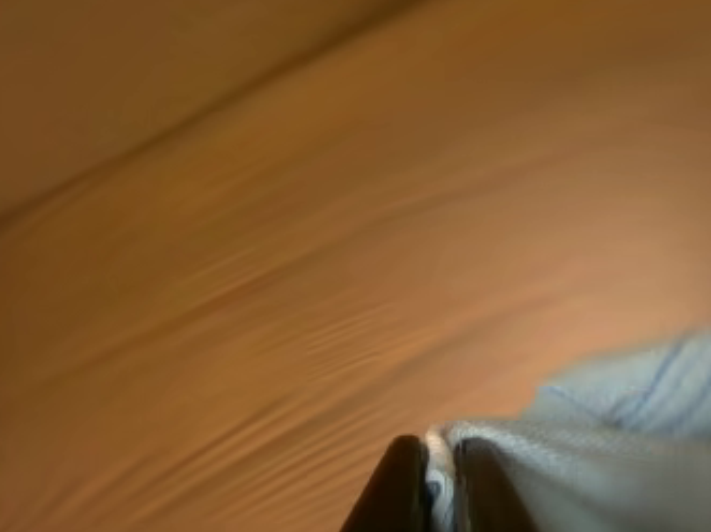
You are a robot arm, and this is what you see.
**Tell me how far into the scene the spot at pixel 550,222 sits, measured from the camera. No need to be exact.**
Close to 470 mm.

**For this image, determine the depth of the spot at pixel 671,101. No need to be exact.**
Around 451 mm.

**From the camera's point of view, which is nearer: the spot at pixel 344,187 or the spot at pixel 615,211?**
the spot at pixel 615,211

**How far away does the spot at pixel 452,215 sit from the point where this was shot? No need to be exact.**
503 mm from the camera.

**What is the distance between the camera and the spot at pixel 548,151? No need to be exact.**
481 mm from the camera.

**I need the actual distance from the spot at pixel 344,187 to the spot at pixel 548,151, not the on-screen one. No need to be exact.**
About 161 mm apart.

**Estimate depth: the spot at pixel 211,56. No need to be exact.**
The depth is 541 mm.

